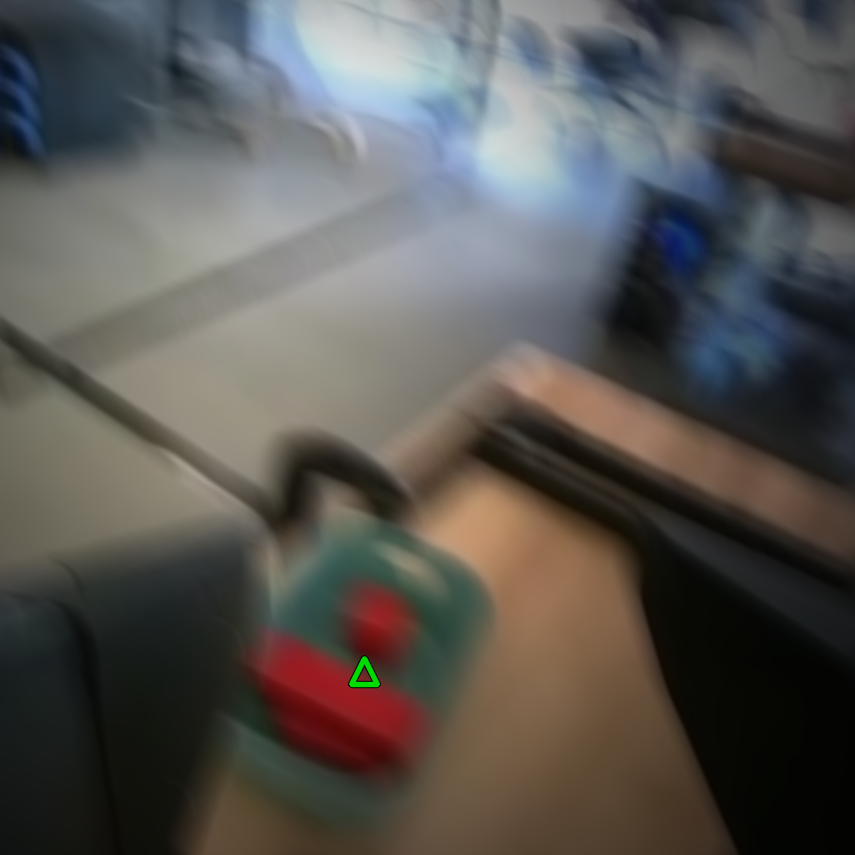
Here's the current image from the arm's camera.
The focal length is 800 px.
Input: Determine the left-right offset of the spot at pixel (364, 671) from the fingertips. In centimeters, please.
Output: left by 1.5
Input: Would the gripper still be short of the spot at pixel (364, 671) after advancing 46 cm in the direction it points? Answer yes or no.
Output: No.
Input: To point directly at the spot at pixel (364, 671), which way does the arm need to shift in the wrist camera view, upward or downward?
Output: down
